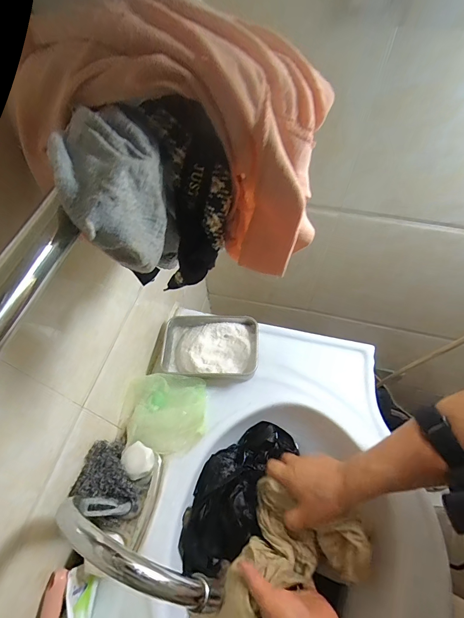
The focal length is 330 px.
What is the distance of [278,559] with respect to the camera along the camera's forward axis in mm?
399

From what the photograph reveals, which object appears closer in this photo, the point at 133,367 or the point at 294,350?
the point at 133,367

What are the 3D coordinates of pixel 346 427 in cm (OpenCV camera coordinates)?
(16.3, 16.9, 46.8)

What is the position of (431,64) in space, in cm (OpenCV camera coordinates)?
(21.0, -25.8, 34.7)

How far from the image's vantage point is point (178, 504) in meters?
0.451

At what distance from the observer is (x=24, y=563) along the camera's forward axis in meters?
0.321

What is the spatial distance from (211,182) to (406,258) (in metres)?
0.506

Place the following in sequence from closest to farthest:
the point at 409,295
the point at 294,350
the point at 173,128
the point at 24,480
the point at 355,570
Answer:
the point at 173,128 → the point at 24,480 → the point at 355,570 → the point at 294,350 → the point at 409,295

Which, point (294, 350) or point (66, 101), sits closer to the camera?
point (66, 101)

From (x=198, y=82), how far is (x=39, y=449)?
1.066 feet

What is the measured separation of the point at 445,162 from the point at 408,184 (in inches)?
1.80

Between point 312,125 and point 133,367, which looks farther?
point 133,367

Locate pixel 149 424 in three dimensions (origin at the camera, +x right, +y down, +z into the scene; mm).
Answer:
(-116, 164, 466)

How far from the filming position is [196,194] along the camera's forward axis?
0.563 ft

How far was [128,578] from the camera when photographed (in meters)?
0.223

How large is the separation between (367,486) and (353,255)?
37.9cm

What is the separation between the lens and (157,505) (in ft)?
1.445

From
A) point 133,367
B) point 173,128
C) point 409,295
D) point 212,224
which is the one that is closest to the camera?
point 173,128

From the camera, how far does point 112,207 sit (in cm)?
12.8

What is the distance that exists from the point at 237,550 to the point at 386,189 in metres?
0.535

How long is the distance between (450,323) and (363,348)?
291mm

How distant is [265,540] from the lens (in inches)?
16.82

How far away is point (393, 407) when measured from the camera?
3.662ft
